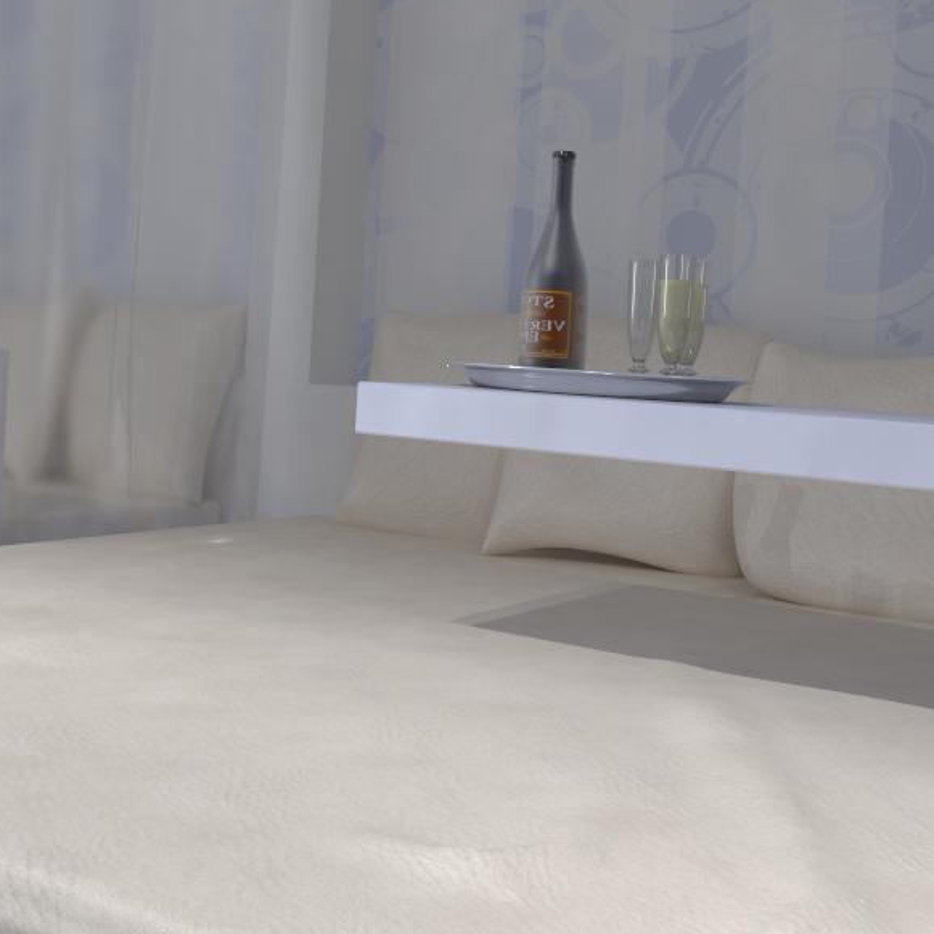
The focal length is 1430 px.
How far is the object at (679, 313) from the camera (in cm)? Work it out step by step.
Edge pixels: (681, 254), (681, 374)
True span ~ 14.9 cm
Span in the image = 374 - 254 = 120 px
Depth = focal length * true span / span in the image = 1430 * 14.9 / 120 = 177.6 cm
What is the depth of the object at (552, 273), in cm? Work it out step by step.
Edge pixels: (564, 150), (550, 368)
True span ~ 29.1 cm
Span in the image = sqrt((564 - 550)**2 + (368 - 150)**2) = 218 px
Depth = focal length * true span / span in the image = 1430 * 29.1 / 218 = 190.9 cm
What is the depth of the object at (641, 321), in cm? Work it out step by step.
Edge pixels: (642, 257), (639, 372)
True span ~ 15.1 cm
Span in the image = sqrt((642 - 639)**2 + (372 - 257)**2) = 115 px
Depth = focal length * true span / span in the image = 1430 * 15.1 / 115 = 187.8 cm
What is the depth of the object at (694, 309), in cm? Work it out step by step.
Edge pixels: (702, 259), (688, 375)
True span ~ 14.9 cm
Span in the image = sqrt((702 - 688)**2 + (375 - 259)**2) = 117 px
Depth = focal length * true span / span in the image = 1430 * 14.9 / 117 = 182.1 cm
